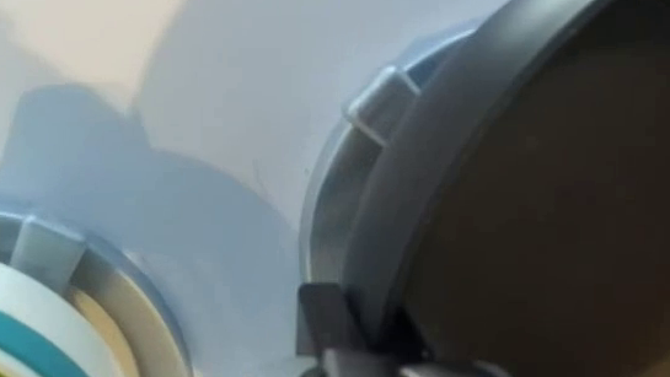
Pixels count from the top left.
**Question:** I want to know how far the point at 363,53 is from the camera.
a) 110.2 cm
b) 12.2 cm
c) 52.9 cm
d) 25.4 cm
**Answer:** d) 25.4 cm

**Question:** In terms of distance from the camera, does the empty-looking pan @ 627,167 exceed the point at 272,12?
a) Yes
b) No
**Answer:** b) No

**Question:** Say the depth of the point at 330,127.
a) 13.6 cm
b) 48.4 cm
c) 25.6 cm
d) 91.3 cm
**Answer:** c) 25.6 cm

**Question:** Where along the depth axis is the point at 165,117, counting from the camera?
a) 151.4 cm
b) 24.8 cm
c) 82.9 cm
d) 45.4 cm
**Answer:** b) 24.8 cm

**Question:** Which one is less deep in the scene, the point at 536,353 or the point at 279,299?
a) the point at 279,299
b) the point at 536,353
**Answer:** b) the point at 536,353

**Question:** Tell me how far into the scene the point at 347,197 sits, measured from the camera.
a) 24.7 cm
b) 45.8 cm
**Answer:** a) 24.7 cm

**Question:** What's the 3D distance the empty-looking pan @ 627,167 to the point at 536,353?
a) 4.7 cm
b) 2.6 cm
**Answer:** a) 4.7 cm

